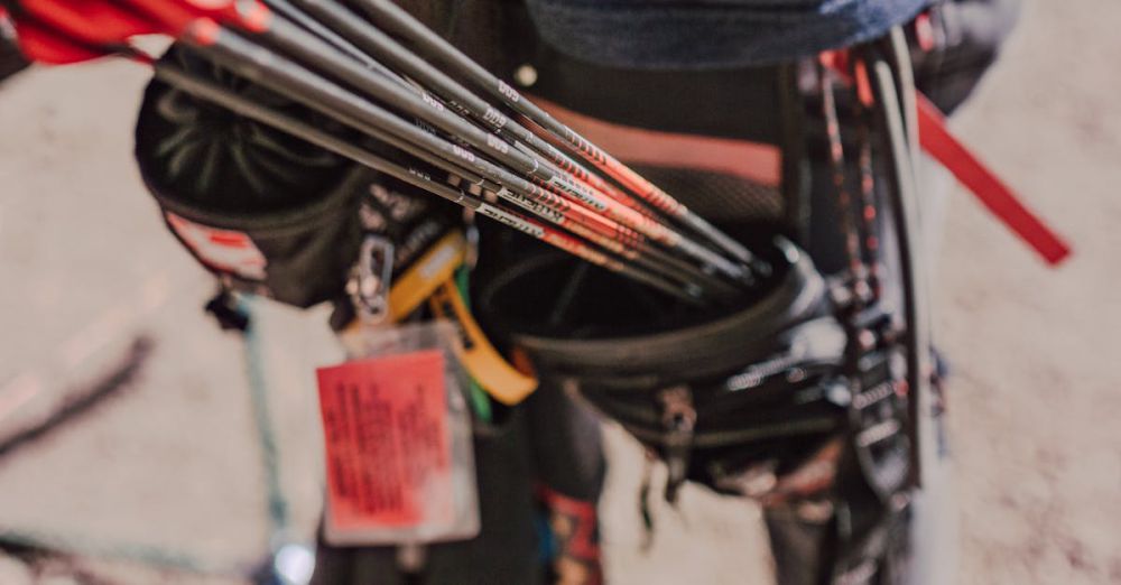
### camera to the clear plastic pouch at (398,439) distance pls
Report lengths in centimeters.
81.8

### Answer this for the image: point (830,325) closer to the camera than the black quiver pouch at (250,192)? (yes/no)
no

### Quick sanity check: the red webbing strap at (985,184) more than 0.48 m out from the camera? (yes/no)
yes

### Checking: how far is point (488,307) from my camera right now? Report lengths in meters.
0.828

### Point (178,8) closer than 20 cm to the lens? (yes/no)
no

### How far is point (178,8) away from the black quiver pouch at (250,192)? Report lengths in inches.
9.1

